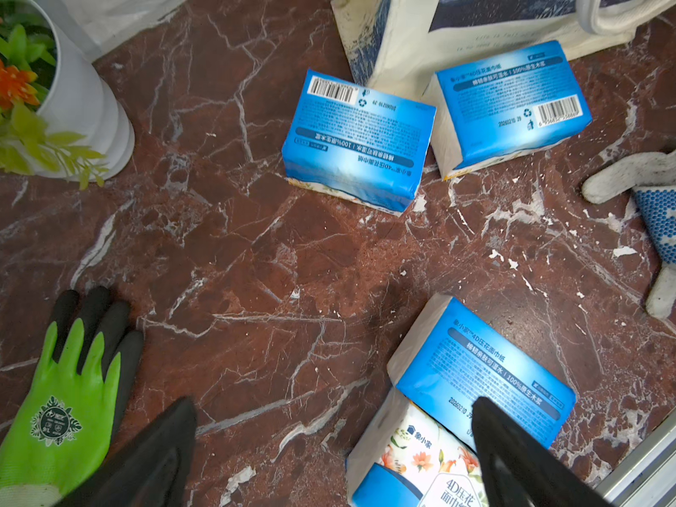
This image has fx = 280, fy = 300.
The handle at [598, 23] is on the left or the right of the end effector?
right
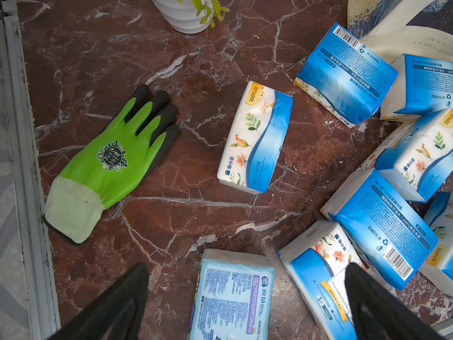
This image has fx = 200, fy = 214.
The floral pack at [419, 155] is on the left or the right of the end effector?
right
